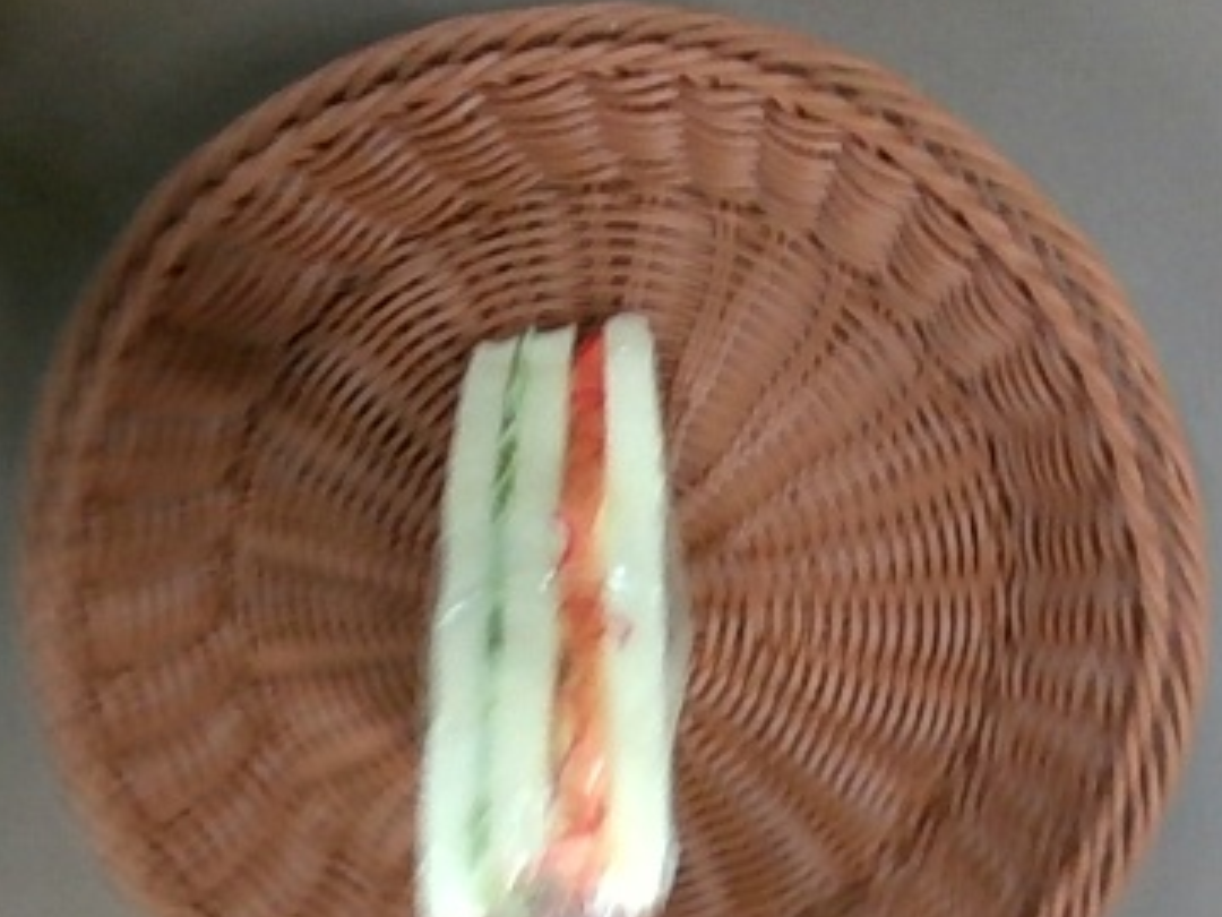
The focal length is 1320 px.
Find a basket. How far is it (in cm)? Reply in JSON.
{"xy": [962, 443], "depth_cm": 35.2}
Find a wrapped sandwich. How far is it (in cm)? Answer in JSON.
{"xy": [551, 646], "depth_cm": 27.8}
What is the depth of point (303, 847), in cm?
37.7
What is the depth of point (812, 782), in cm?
37.1
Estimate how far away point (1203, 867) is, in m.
0.38
